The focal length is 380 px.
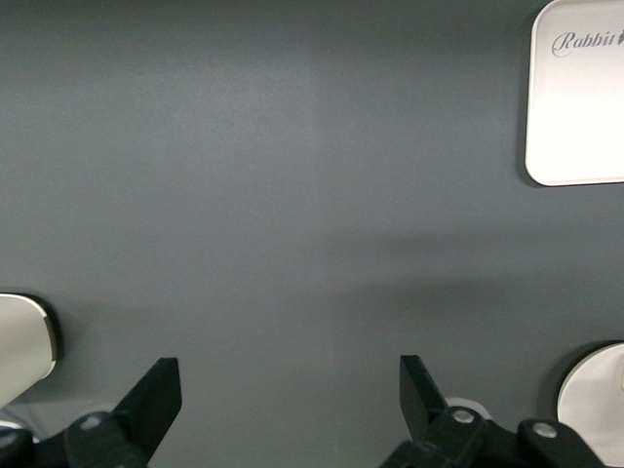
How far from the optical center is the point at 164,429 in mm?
137

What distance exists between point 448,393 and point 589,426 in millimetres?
214

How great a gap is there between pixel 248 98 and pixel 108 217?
25.1cm

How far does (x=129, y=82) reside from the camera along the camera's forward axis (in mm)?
480

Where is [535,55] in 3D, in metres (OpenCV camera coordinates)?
(0.271, -0.225, 0.460)

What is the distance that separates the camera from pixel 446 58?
465 millimetres

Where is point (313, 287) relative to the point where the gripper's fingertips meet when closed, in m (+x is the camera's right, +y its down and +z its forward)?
(0.008, 0.006, 0.365)

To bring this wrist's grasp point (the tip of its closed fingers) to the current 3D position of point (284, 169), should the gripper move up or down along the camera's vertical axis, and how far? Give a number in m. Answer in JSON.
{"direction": "up", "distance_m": 0.153}

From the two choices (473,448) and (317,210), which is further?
(317,210)

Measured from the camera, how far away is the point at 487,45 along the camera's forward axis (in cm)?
46.1

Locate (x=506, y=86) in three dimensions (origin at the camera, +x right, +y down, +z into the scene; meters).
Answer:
(0.240, -0.190, 0.470)

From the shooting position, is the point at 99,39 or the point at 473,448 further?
the point at 99,39

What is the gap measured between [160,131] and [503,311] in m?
0.529

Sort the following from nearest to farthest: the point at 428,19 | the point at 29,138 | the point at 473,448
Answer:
1. the point at 473,448
2. the point at 428,19
3. the point at 29,138

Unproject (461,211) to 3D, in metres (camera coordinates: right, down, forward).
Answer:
(0.196, -0.036, 0.503)

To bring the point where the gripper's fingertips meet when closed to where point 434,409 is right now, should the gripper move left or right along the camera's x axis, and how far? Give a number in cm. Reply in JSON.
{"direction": "right", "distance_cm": 4.7}

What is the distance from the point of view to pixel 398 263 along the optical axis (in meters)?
0.520

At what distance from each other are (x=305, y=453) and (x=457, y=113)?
0.543m

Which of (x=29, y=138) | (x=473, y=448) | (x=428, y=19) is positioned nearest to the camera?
(x=473, y=448)

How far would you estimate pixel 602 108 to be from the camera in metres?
0.470

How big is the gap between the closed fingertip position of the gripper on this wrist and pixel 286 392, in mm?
436

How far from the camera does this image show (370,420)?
570mm

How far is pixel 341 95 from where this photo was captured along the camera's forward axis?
477 mm

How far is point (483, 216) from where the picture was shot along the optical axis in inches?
19.84

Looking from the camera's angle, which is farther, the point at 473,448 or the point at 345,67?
the point at 345,67

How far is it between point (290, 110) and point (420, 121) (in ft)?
0.549

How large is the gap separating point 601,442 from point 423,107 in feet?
1.827
